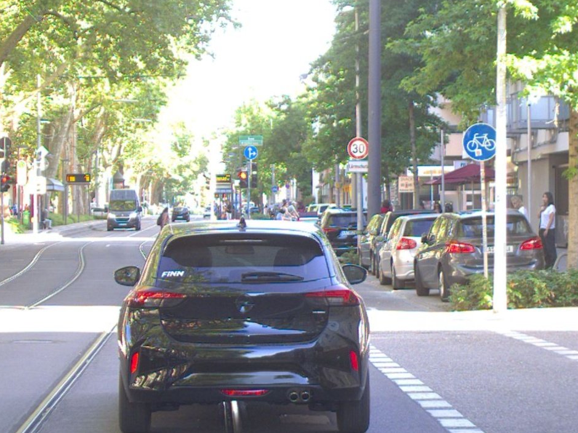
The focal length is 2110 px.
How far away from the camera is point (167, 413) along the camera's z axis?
44.7ft

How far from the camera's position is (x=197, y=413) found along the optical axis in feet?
45.6

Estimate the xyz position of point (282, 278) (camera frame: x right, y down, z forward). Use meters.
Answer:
(-0.04, 0.40, 13.43)

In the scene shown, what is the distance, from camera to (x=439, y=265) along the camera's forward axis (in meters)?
38.9

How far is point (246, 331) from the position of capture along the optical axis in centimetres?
1334

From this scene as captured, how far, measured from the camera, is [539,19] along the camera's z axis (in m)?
32.6

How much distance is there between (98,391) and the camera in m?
17.8

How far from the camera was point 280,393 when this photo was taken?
13.2m

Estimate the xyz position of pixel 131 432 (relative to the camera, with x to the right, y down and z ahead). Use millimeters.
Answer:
(-1069, 1459, 14278)

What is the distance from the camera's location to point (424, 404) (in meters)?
16.5

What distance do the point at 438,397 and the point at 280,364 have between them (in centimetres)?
403

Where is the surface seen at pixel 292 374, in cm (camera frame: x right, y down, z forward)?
(2, 99, 1328)

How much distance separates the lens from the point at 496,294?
34382 mm
